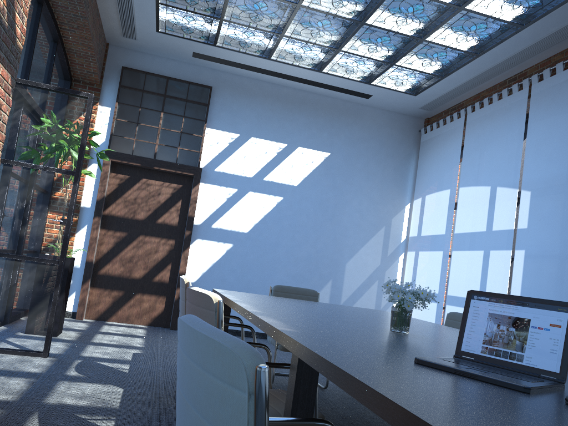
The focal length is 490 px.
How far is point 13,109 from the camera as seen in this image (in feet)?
14.7

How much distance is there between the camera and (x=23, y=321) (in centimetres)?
441

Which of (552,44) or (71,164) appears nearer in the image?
(71,164)

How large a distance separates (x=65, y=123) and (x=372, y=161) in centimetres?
503

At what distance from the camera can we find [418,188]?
8.13m

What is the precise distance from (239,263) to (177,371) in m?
6.35

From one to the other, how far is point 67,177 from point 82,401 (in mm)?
2164

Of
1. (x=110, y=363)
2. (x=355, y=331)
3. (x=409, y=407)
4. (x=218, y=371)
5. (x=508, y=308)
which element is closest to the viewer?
(x=218, y=371)

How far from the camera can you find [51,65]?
607cm

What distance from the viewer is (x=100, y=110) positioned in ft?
23.5

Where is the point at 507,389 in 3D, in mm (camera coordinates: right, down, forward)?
(656, 458, 1440)

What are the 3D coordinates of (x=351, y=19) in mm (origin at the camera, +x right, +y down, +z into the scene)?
(774, -2425, 5597)

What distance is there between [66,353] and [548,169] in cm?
536

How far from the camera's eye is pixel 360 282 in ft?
26.3

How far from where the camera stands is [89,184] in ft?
23.2

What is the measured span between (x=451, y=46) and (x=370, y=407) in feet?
18.7

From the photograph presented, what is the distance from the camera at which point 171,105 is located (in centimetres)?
735

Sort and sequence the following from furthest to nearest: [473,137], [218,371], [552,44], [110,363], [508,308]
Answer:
[473,137]
[552,44]
[110,363]
[508,308]
[218,371]

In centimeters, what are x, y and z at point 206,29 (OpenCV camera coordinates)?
(-101, -262, 634)

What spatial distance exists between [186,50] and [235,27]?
1168mm

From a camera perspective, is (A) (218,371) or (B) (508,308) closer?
(A) (218,371)

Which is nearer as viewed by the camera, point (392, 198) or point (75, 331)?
point (75, 331)

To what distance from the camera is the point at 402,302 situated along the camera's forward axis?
2.80m
